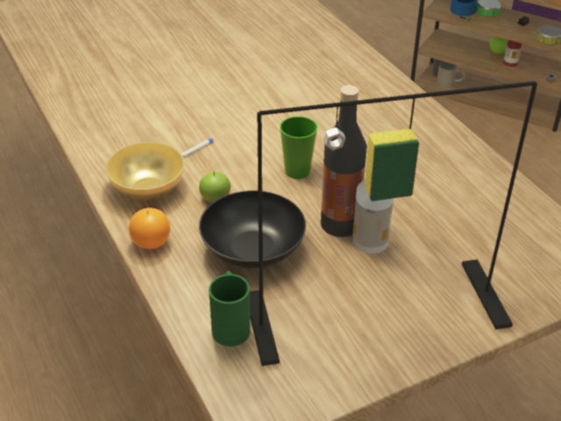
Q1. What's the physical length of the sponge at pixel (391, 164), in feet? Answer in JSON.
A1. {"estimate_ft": 0.3}

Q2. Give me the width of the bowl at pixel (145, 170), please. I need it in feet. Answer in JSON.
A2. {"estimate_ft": 0.5}

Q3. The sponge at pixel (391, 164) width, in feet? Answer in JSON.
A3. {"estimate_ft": 0.2}

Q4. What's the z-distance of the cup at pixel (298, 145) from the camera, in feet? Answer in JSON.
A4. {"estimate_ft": 5.5}

